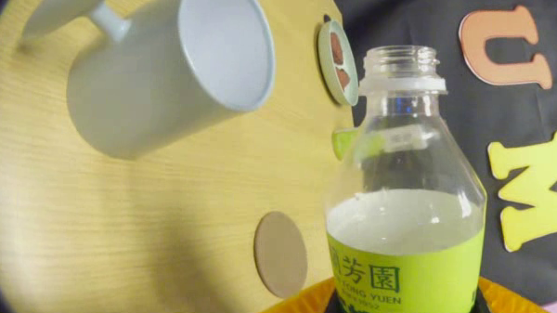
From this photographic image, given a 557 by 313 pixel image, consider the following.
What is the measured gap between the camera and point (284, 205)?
375 millimetres

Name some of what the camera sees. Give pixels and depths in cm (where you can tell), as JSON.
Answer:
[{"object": "round brown coaster", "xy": [281, 255], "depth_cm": 33.2}, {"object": "white cup", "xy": [176, 63]}, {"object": "bottle", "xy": [404, 222], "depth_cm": 8.5}]

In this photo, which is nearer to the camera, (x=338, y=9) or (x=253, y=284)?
(x=253, y=284)

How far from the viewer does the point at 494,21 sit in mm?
616

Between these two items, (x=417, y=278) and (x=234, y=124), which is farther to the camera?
(x=234, y=124)

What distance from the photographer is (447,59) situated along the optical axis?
2.182 feet

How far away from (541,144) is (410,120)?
0.784 meters

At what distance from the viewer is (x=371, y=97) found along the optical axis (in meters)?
0.102

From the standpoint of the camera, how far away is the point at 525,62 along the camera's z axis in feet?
1.909

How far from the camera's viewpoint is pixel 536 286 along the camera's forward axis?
0.515m

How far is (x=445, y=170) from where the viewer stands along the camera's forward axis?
0.087 meters

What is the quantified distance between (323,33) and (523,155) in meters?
0.614

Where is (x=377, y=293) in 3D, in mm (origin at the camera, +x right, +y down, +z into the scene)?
(30, 55, 91)

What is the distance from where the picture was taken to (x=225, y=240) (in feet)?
0.845

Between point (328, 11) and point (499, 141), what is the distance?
0.605 metres

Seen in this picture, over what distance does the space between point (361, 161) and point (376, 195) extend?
15mm

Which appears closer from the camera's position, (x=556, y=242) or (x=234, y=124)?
(x=234, y=124)

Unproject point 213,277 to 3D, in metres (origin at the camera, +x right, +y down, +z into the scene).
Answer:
(-0.064, 0.108, 0.225)
